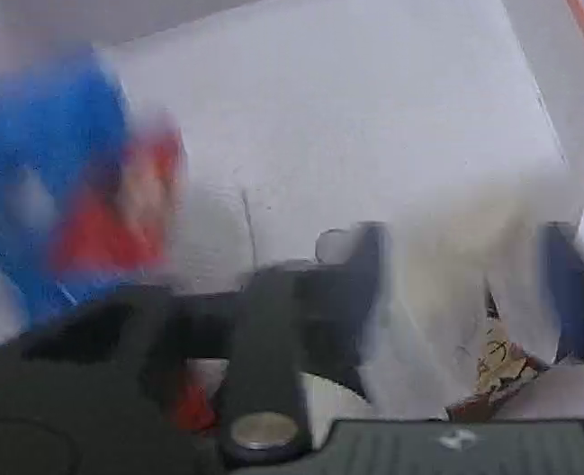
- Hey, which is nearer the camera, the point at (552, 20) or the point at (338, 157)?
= point at (552, 20)
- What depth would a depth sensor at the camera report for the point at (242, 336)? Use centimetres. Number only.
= 8.2
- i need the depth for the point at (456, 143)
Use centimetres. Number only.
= 32.7
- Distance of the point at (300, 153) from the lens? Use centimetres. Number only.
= 35.5
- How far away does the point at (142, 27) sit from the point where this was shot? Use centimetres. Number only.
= 42.7
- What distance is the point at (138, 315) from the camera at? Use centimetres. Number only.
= 8.8
